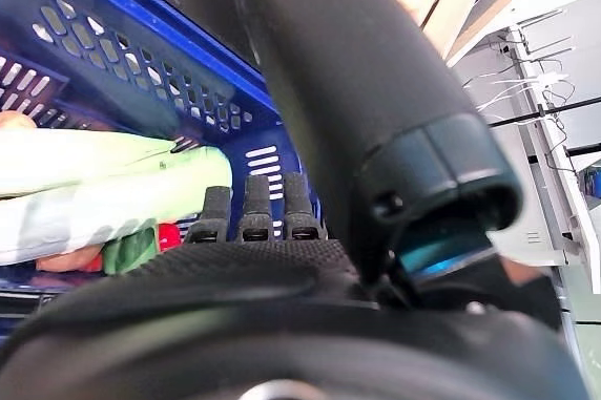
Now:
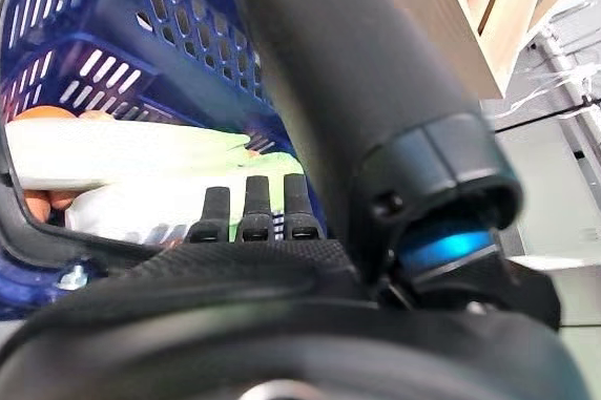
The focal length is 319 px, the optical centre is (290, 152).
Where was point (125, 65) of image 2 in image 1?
[32, 71]
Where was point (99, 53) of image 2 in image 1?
[3, 59]
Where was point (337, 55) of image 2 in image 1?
on the gripper
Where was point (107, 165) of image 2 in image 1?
[3, 176]
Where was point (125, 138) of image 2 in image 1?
[25, 147]
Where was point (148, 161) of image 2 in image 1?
[49, 171]
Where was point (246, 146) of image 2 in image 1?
[173, 151]
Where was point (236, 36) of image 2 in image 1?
[142, 50]
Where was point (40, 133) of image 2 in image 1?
out of view
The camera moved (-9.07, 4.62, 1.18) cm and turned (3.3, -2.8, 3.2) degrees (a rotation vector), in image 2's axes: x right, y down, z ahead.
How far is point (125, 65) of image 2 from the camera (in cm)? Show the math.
Match in image 1: (32, 71)
Lens distortion: small
Without the rotation = (32, 71) rotated by (-3.3, 2.8, -3.2) degrees = (56, 106)
Disparity in x = 56 - 125 = -69 px
Pixels from centre = 56 - 290 = -234 px
Depth = (focal length · move right - pixels from centre · move ahead) / disparity = (319 · (-9.07) - (-234) · 1.18) / (-69) = (-2893.33 - (-276.12)) / (-69) = -2617.21 / (-69) = 37.9 cm
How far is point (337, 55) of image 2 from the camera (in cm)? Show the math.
Match in image 1: it moves with the camera, so can't triangulate
Depth by eye ≈ 6.3 cm
